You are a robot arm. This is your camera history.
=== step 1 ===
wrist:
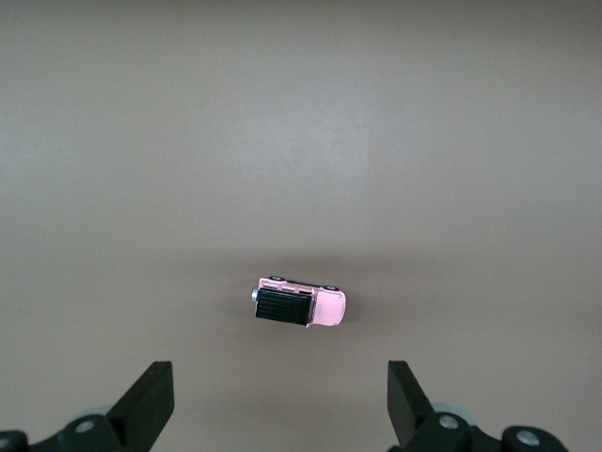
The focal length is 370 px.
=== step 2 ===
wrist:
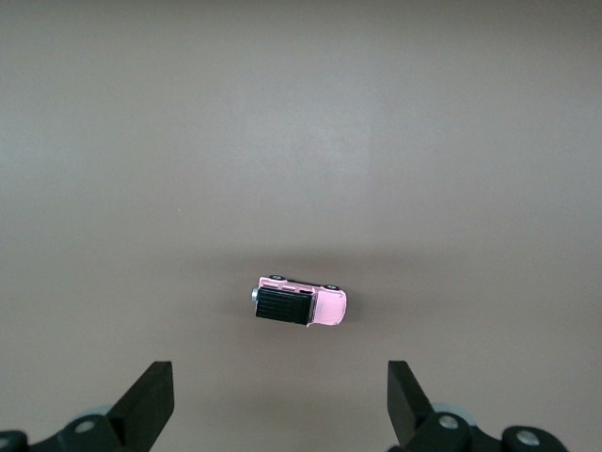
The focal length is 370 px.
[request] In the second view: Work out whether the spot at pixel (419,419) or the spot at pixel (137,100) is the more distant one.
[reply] the spot at pixel (137,100)
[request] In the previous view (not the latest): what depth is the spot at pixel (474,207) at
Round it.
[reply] 20 in
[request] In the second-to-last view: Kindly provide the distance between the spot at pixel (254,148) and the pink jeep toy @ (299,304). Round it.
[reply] 9 in
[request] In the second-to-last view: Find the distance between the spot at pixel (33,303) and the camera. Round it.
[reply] 22 in
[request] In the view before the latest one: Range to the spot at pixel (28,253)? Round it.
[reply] 22 in
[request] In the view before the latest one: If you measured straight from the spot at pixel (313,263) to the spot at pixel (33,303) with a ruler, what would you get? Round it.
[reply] 17 in
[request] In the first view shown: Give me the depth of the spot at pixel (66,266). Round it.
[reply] 22 in
